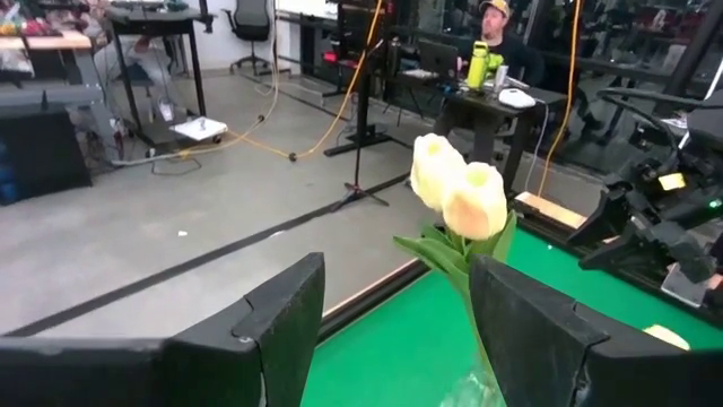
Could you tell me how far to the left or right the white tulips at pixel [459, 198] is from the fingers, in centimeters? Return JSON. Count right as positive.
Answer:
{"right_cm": 3.8}
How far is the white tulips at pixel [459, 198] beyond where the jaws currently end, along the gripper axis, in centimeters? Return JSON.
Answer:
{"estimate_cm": 8.3}
